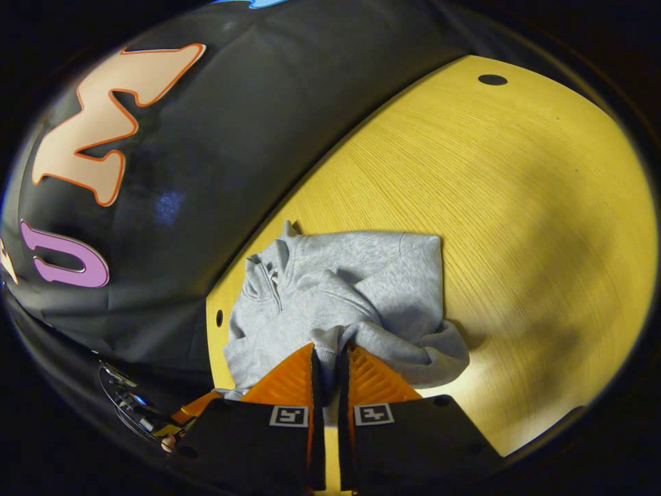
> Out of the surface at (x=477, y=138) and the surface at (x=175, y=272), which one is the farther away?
The surface at (x=175, y=272).
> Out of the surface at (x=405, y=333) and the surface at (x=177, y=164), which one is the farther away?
The surface at (x=177, y=164).
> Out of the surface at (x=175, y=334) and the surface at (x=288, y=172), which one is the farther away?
The surface at (x=175, y=334).
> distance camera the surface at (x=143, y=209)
31.4 cm.
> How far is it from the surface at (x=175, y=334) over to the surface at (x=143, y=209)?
52.8 cm.
